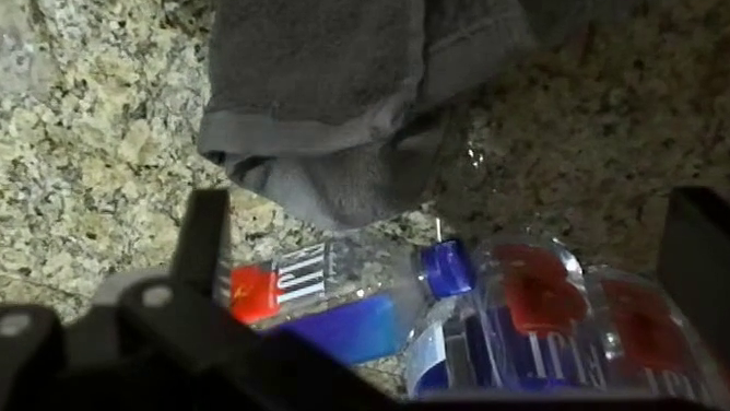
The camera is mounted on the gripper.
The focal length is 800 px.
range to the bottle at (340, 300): 45.5 cm.
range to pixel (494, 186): 46.2 cm.
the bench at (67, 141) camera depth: 44.0 cm.
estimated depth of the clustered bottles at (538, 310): 43.1 cm.
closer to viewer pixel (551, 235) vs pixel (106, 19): Pixel (106, 19).
